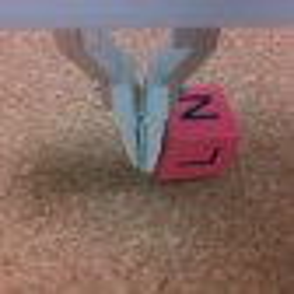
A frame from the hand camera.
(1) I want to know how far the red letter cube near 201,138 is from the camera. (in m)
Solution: 0.173
